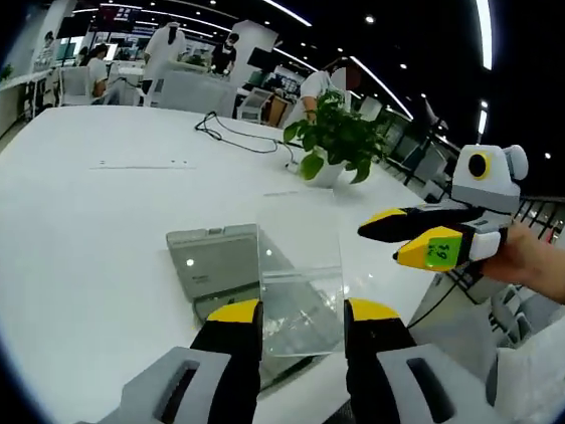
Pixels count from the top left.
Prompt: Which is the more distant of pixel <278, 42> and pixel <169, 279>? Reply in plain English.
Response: Pixel <278, 42> is the farther one.

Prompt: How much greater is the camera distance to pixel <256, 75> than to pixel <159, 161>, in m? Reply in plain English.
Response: by 2.677 meters

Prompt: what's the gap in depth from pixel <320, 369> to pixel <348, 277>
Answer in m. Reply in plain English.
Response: 0.175 meters farther.

